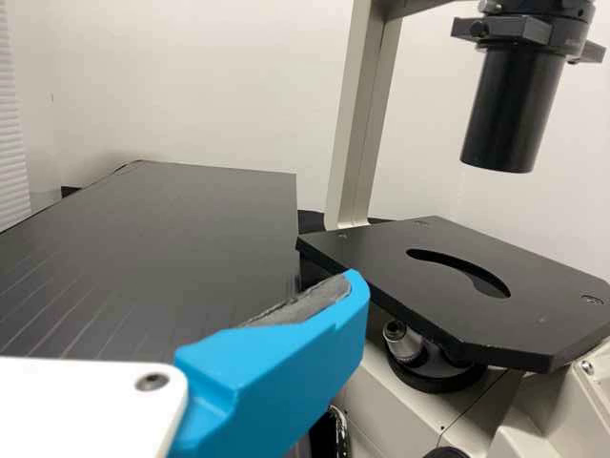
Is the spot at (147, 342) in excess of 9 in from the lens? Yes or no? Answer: yes
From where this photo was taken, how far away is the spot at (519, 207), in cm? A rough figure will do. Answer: 102
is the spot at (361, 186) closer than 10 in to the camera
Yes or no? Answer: no
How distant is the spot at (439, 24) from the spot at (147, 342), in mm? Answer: 940
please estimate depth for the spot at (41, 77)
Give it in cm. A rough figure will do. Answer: 101
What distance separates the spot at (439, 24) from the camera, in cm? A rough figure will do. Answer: 95
